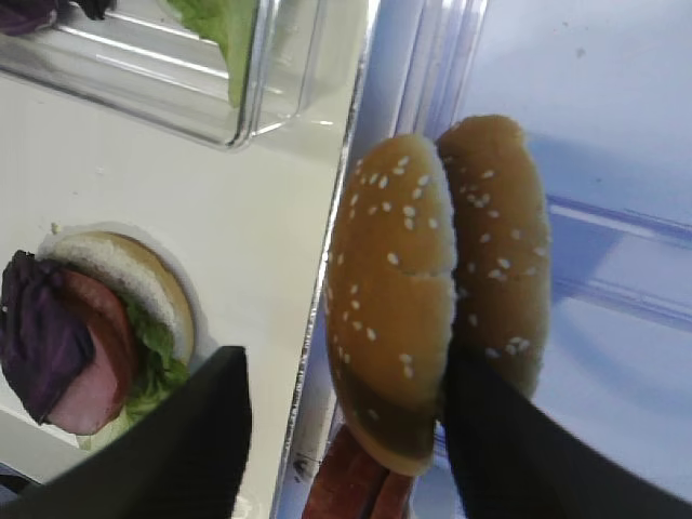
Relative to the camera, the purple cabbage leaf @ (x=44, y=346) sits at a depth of 23 centimeters.
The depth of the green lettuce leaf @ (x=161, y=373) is 25 centimeters.
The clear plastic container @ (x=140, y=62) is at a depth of 23 centimeters.
